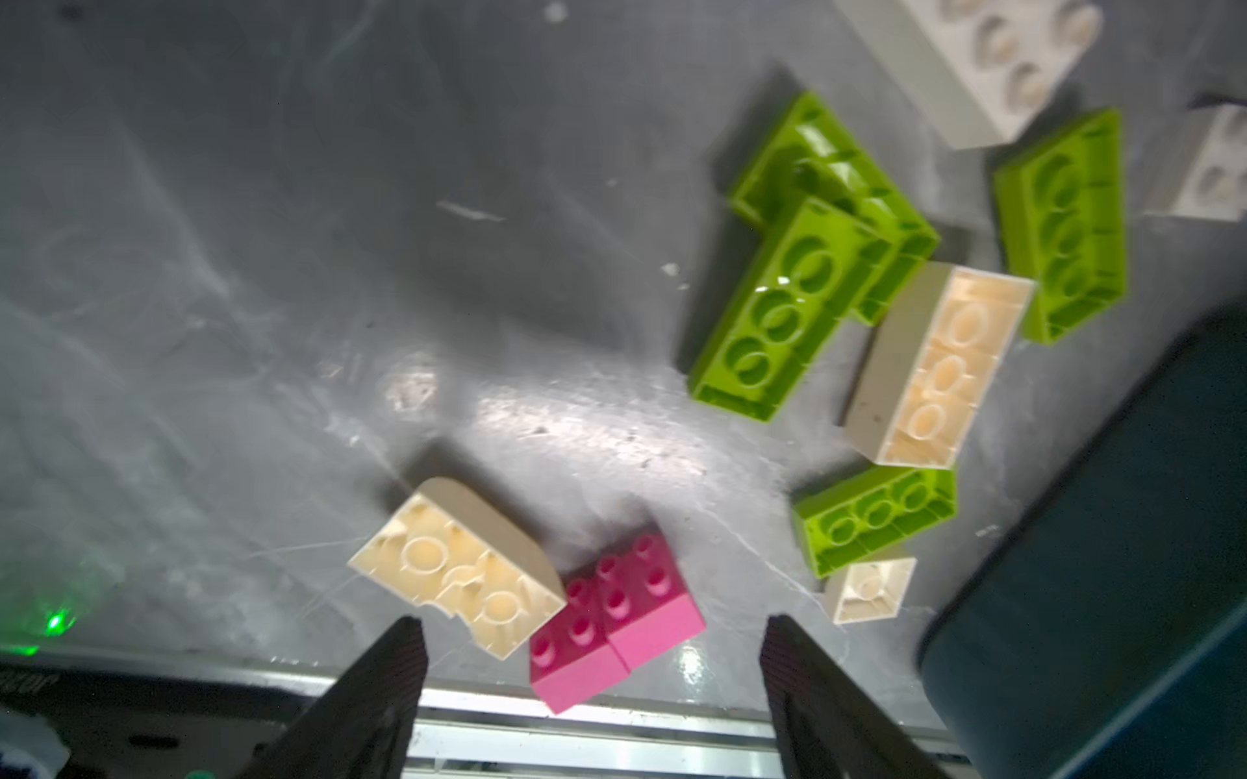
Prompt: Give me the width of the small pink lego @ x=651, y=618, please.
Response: 3.1 cm

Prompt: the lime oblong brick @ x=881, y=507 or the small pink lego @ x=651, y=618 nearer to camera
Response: the small pink lego

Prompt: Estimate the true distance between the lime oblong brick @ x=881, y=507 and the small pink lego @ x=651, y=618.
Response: 10.5 cm

